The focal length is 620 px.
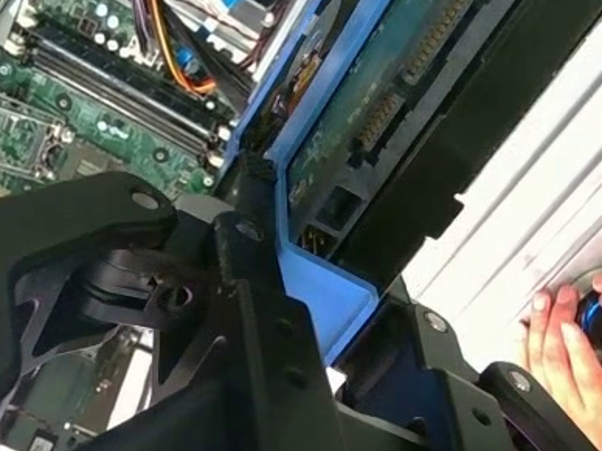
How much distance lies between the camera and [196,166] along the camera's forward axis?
17.48 inches

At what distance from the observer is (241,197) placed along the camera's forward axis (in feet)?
0.428

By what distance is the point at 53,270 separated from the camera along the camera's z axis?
0.088 meters

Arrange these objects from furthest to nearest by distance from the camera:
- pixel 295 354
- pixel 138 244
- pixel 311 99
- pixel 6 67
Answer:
pixel 6 67 → pixel 311 99 → pixel 138 244 → pixel 295 354

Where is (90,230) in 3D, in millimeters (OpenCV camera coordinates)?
(-32, 1, 92)

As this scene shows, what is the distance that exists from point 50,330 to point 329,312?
0.053 m

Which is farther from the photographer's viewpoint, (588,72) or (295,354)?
(588,72)

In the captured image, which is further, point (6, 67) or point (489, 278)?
point (489, 278)

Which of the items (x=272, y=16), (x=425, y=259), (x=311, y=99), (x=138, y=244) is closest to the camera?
(x=138, y=244)

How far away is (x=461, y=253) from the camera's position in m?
0.500

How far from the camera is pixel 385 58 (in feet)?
0.398

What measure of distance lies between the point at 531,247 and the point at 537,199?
0.041 metres

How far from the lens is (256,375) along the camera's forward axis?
76 mm

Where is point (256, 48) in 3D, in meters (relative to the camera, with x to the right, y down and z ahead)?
(-0.025, -0.101, 0.355)

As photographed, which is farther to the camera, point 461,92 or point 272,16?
point 272,16

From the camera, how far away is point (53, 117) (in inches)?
16.57

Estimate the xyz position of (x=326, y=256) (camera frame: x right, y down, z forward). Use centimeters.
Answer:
(0.5, 0.7, 12.9)

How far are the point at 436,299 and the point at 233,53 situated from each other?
0.271m

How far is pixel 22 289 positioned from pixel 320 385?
0.043 meters

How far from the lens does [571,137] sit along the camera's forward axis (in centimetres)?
45.7

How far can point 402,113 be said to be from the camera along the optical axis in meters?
0.117

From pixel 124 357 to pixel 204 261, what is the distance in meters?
0.411
